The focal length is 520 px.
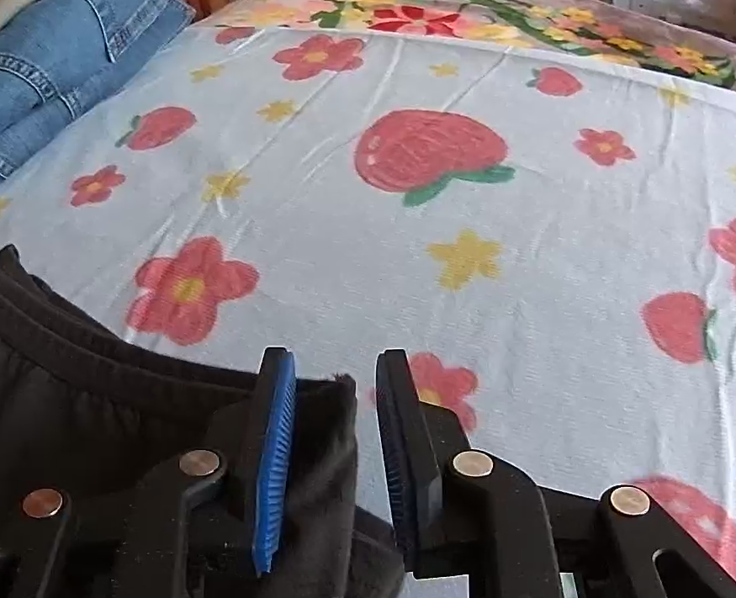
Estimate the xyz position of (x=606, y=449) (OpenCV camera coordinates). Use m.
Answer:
(0.076, 0.049, 0.157)

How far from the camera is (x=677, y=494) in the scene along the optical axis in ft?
0.47

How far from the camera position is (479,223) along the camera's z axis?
226 millimetres

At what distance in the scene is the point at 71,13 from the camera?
0.27m

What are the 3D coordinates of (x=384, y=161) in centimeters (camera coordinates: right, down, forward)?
(0.9, -6.7, 25.9)

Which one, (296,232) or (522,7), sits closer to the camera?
(296,232)

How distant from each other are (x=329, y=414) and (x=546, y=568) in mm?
86

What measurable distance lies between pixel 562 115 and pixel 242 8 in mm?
1131

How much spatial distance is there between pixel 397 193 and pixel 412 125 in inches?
2.23

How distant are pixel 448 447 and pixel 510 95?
10.14 inches

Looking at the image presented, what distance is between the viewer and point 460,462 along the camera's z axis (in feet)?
0.27

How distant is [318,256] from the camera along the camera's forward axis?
22.0 centimetres

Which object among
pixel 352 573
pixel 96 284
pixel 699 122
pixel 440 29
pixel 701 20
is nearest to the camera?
pixel 352 573

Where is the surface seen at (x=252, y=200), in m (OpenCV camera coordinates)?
(-0.054, -0.046, 0.247)

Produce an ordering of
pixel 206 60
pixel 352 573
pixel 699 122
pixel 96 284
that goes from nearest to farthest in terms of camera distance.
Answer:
pixel 352 573 → pixel 96 284 → pixel 699 122 → pixel 206 60

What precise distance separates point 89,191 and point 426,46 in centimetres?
23.7

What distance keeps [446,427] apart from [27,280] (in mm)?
193

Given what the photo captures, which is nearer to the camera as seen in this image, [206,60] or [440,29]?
[206,60]

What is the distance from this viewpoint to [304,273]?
21.5 centimetres

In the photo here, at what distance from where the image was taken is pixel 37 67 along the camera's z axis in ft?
0.84

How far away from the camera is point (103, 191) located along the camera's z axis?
0.862 ft

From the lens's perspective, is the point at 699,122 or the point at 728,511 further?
the point at 699,122

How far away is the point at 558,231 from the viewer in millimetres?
219
